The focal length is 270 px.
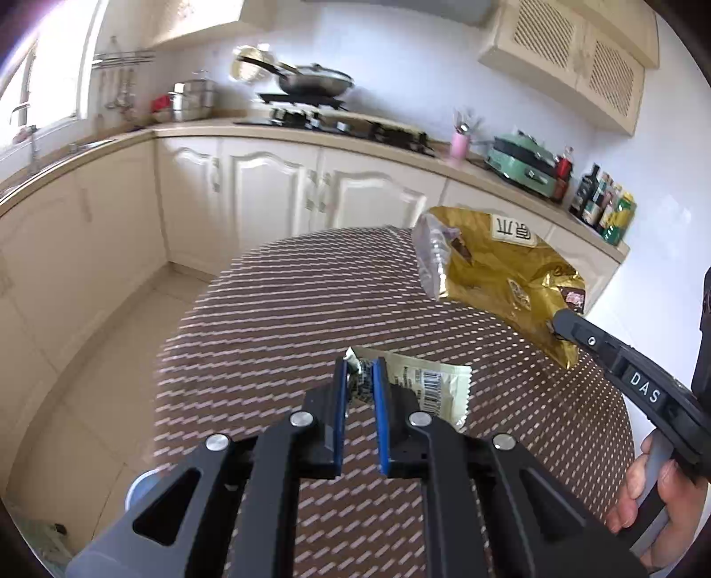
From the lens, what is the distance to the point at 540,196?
83.0 cm

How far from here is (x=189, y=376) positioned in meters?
0.18

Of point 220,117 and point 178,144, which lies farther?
point 220,117

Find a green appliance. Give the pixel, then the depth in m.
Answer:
(524, 162), 0.757 m

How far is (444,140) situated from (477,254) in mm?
1272

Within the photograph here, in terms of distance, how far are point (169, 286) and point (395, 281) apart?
134.9 centimetres

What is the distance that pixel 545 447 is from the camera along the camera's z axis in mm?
180

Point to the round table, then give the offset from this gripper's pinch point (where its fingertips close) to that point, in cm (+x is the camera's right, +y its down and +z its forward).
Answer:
(284,311), offset (-7.2, -2.0, 13.0)

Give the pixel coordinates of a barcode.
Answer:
[433, 388]

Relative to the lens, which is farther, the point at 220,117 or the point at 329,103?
the point at 220,117

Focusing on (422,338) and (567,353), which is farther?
(422,338)

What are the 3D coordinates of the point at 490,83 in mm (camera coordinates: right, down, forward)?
(634, -1020, 895)

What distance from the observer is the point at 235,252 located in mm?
1104

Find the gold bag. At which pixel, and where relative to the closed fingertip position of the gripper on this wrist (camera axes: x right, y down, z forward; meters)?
(497, 276), offset (0.085, -0.047, 0.021)

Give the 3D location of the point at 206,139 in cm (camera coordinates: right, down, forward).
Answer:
(-57.8, -60.1, 80.4)

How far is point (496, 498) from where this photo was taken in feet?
0.17

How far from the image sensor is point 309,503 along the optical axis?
0.437 feet

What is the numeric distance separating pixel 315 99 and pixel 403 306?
998 millimetres

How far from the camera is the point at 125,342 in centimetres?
87.5

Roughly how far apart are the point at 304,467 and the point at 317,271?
27.3cm

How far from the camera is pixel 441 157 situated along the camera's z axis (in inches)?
34.85
